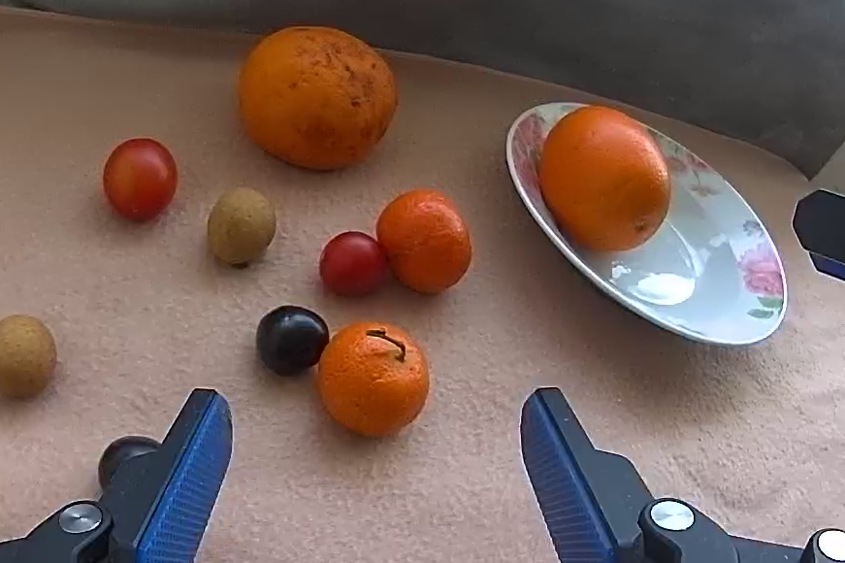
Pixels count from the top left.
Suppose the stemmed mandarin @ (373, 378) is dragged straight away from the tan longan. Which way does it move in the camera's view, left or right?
right
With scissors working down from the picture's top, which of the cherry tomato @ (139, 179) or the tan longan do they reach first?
the cherry tomato
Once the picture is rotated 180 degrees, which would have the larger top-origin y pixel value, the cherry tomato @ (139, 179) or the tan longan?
the cherry tomato
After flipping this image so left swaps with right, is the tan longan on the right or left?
right
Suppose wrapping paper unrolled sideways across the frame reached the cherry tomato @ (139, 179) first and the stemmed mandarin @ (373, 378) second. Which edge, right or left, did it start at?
left
